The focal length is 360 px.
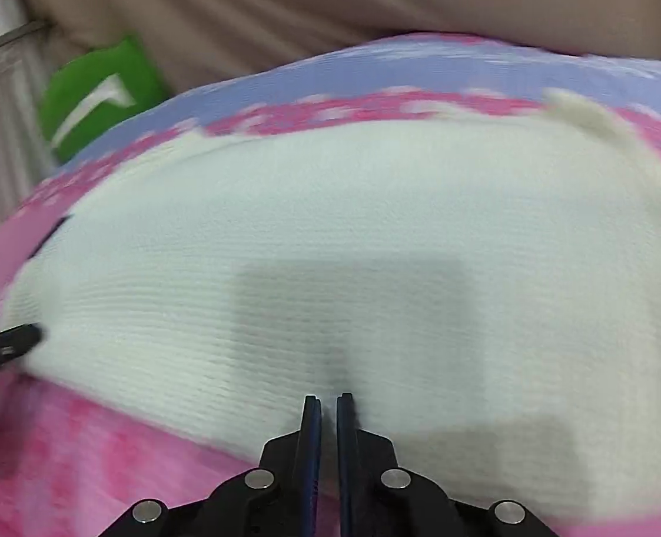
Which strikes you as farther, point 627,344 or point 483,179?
point 483,179

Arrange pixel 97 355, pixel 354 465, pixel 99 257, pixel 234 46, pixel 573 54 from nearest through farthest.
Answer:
pixel 354 465 → pixel 97 355 → pixel 99 257 → pixel 573 54 → pixel 234 46

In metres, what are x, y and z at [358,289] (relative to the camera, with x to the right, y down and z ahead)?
(0.010, 0.008, 0.138)

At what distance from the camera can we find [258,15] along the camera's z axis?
1.818 ft

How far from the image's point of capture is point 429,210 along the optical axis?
0.512 feet

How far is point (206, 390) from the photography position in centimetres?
13.2

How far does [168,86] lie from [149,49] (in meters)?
0.107

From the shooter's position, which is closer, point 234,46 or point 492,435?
point 492,435

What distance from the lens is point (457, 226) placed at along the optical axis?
0.145m

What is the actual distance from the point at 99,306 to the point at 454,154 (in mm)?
214

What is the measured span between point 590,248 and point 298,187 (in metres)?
0.147

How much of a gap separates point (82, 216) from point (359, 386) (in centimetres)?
27.9

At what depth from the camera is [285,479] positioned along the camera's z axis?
0.074 metres

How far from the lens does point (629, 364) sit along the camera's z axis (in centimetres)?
8.6

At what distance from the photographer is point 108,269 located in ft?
0.639

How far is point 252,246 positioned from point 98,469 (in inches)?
5.24

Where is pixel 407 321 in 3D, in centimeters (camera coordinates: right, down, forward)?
(2.7, 1.8, 12.4)

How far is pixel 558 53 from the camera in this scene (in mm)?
432

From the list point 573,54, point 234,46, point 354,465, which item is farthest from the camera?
point 234,46

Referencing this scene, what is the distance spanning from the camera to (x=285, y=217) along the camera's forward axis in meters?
0.179

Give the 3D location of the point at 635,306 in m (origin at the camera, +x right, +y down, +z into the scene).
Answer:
(0.110, 0.009, 0.097)

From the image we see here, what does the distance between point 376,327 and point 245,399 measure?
2.17 inches

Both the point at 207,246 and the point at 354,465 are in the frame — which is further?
the point at 207,246
